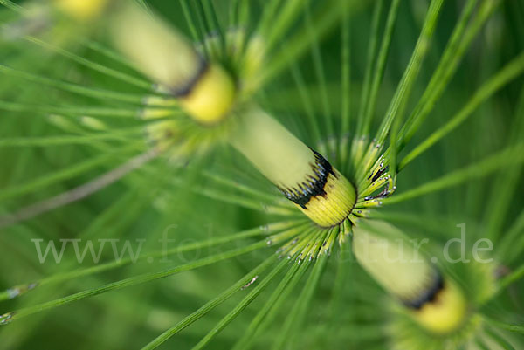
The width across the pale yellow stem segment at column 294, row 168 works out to 0.8 centimetres.
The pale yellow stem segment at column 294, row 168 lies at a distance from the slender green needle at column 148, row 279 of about 3.0 centimetres.
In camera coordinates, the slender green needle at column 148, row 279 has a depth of 12.9 centimetres.
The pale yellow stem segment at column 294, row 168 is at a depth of 14.0 centimetres.
